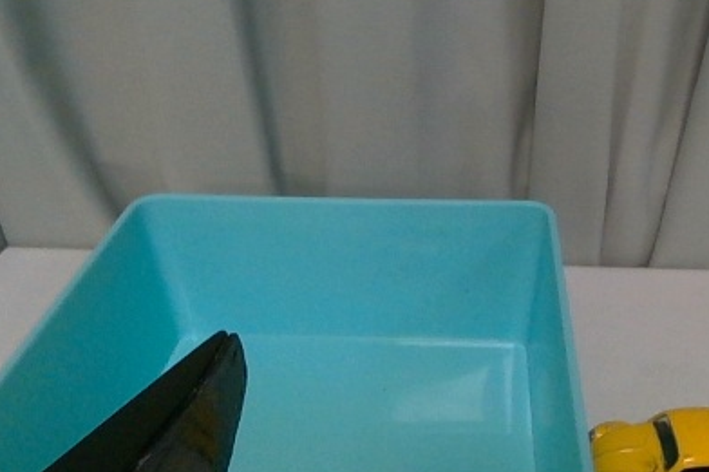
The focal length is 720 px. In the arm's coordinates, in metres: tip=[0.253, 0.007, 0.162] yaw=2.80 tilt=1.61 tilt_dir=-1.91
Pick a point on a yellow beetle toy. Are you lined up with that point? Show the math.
Yellow beetle toy: at (693, 463)
Where the gripper would land, going straight down: below the image
Gap right in the image ~ 0.107 m
Gap up in the image ~ 0.159 m
Image right, in the arm's axes = (cos(yaw), sin(yaw)) = (cos(2.80), sin(2.80)) = (-0.942, 0.335)
Image up, in the arm's axes = (-sin(yaw), cos(yaw)) = (-0.335, -0.942)
Move = gap right * image right + gap up * image up = 0.107 * (-0.942, 0.335) + 0.159 * (-0.335, -0.942) = (-0.154, -0.114) m
Goal = tip + move = (0.253, 0.007) + (-0.154, -0.114) = (0.099, -0.107) m
Distance to move = sqrt((-0.154)**2 + (-0.114)**2) = 0.192 m
Lined up (within 0.02 m)? 0.192 >= 0.02, so no
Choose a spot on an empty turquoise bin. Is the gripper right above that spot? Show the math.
Empty turquoise bin: at (559, 358)
Where the gripper would land, going straight down: below the image
Gap right in the image ~ 0.040 m
Gap up in the image ~ 0.169 m
Image right, in the arm's axes = (cos(yaw), sin(yaw)) = (cos(2.80), sin(2.80)) = (-0.942, 0.335)
Image up, in the arm's axes = (-sin(yaw), cos(yaw)) = (-0.335, -0.942)
Move = gap right * image right + gap up * image up = 0.040 * (-0.942, 0.335) + 0.169 * (-0.335, -0.942) = (-0.094, -0.146) m
Goal = tip + move = (0.253, 0.007) + (-0.094, -0.146) = (0.159, -0.139) m
Distance to move = sqrt((-0.094)**2 + (-0.146)**2) = 0.174 m
Lined up (within 0.02 m)? 0.174 >= 0.02, so no
